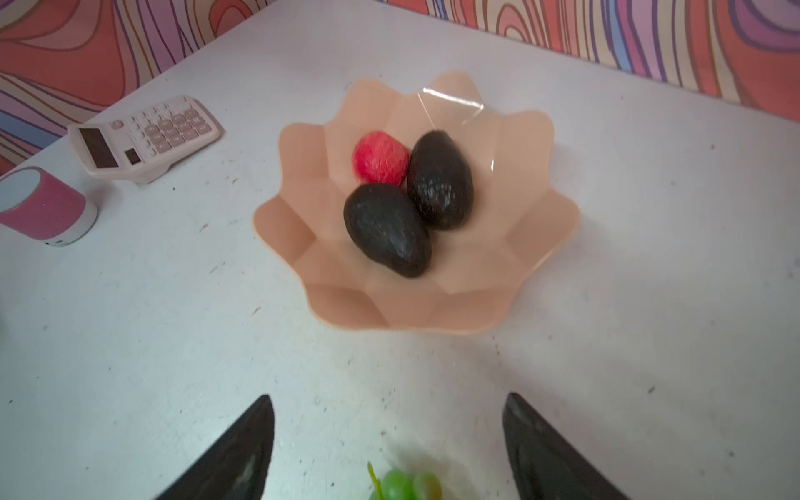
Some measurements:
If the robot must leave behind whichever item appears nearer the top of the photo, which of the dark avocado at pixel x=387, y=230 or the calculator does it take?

the dark avocado

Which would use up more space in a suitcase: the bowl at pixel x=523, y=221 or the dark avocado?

the bowl

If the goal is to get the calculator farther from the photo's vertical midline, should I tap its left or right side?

right

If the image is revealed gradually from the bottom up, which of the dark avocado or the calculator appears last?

the calculator

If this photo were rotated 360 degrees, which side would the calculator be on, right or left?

left

